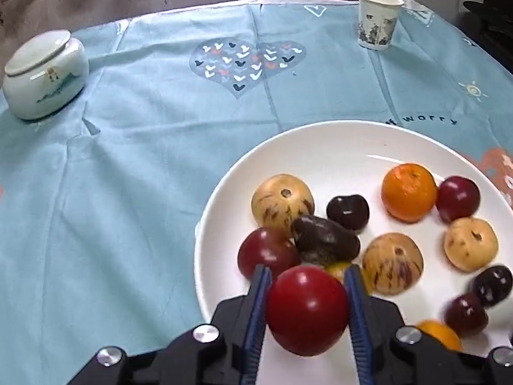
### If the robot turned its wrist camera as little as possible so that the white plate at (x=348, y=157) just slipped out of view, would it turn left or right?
Left

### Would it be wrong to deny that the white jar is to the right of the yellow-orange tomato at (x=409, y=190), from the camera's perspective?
No

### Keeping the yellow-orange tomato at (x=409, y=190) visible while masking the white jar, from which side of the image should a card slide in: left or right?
Left

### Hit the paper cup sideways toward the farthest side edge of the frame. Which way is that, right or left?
Left

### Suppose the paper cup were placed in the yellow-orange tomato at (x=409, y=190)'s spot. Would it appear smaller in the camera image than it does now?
No

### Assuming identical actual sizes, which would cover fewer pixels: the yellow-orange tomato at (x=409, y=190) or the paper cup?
The paper cup

